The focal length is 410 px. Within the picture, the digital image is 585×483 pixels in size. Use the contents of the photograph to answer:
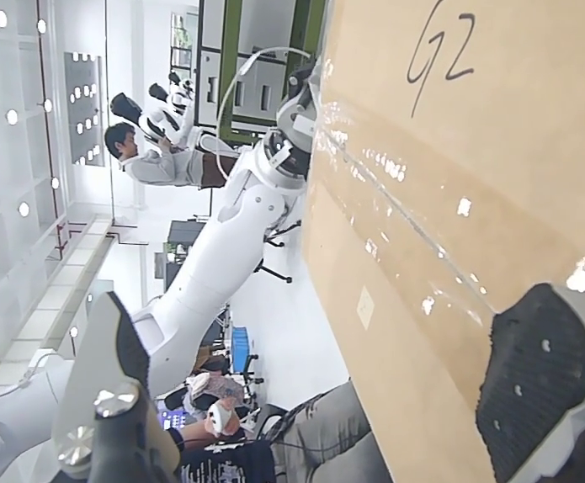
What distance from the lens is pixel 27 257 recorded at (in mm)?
6325

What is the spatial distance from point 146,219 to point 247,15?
5.21m

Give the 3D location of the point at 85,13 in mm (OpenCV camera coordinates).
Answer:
(-3093, -3378, 6414)

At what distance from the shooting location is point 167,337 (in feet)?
1.76

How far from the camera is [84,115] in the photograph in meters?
6.66

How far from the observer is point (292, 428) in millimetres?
1110

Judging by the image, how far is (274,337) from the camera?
12.665 feet

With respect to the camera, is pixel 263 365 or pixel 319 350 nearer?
pixel 319 350

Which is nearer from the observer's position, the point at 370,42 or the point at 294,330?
the point at 370,42

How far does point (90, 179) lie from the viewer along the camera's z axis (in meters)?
6.62

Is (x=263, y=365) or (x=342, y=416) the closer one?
(x=342, y=416)

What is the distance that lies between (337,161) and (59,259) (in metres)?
7.40

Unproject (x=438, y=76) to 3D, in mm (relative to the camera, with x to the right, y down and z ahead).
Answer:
(55, -63, 152)

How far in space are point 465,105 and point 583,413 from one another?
107 mm

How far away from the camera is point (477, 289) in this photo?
0.423 feet

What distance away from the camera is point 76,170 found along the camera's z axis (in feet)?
21.89

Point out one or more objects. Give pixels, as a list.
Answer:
- glossy clear band (399, 183)

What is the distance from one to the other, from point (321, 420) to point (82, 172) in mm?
6668
